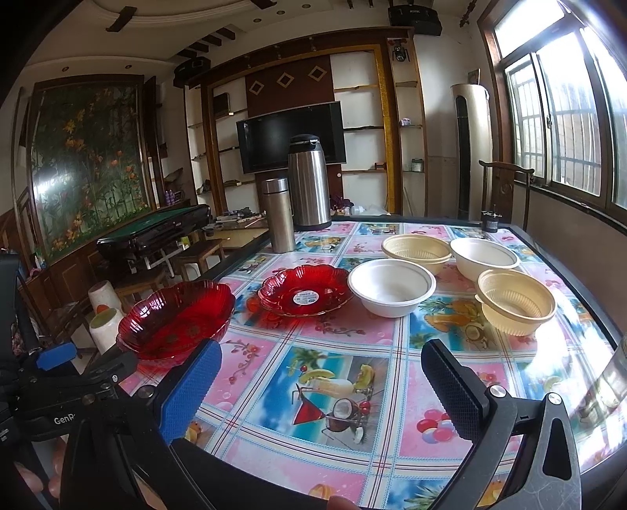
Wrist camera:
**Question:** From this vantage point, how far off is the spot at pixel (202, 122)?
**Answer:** About 2487 mm

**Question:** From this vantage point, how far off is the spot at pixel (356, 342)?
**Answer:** About 300 mm

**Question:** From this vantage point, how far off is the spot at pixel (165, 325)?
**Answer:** About 350 mm

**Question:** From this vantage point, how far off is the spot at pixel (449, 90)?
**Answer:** About 1657 mm

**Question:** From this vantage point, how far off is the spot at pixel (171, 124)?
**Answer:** About 2627 mm

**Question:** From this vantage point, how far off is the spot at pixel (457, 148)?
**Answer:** About 1755 mm

